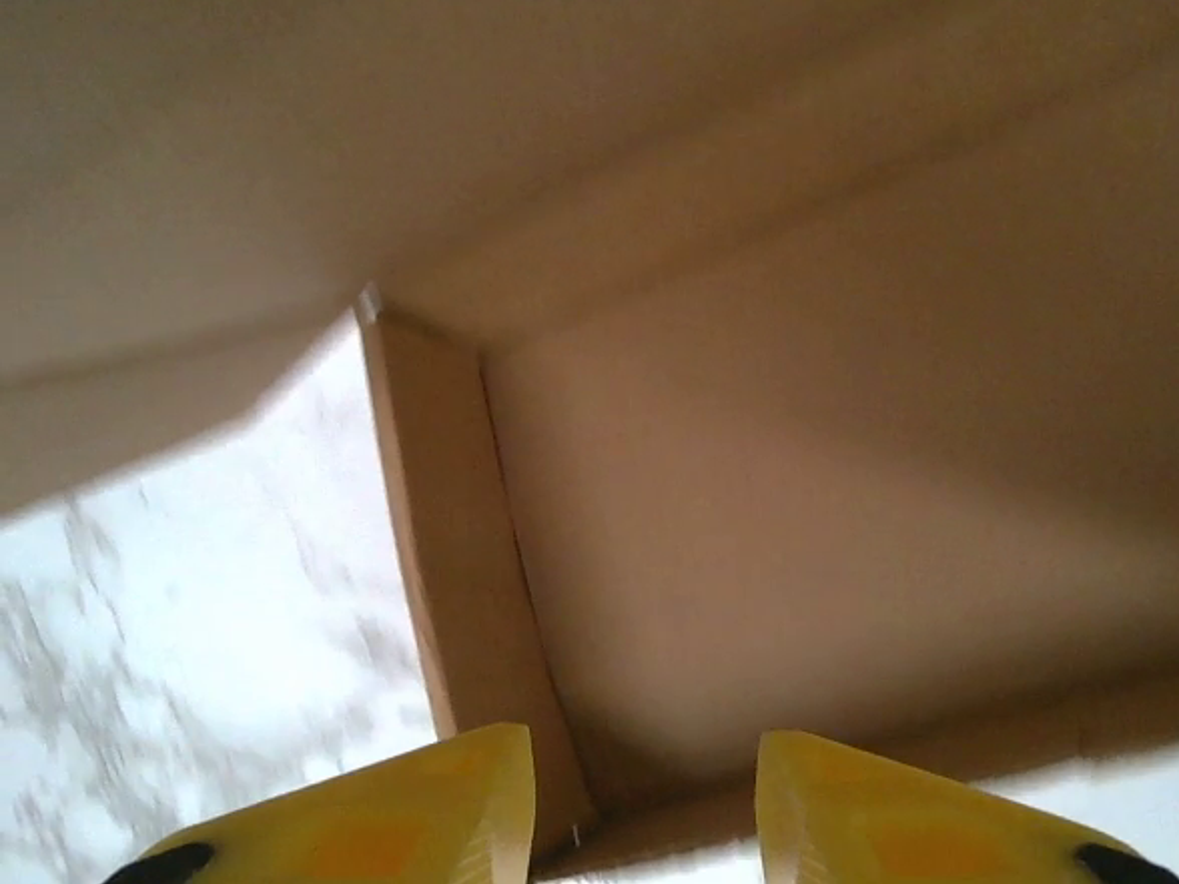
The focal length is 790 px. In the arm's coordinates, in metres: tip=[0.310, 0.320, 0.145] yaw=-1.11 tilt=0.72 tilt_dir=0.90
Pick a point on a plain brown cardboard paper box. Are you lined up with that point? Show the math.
Plain brown cardboard paper box: pixel (827, 335)
Spot straight below the gripper: (821, 690)
Gap right in the picture ~ 0.007 m
Gap up in the picture ~ 0.099 m
Picture right, in the arm's axes = (cos(yaw), sin(yaw)) = (cos(-1.11), sin(-1.11)) = (0.445, -0.896)
Picture up, in the arm's axes = (-sin(yaw), cos(yaw)) = (0.896, 0.445)
Move = gap right * picture right + gap up * picture up = 0.007 * (0.445, -0.896) + 0.099 * (0.896, 0.445) = (0.092, 0.038) m
Goal = tip + move = (0.310, 0.320) + (0.092, 0.038) = (0.402, 0.358) m
Distance to move = sqrt(0.092**2 + 0.038**2) = 0.100 m
Lined up (within 0.02 m)? 0.100 >= 0.02, so no
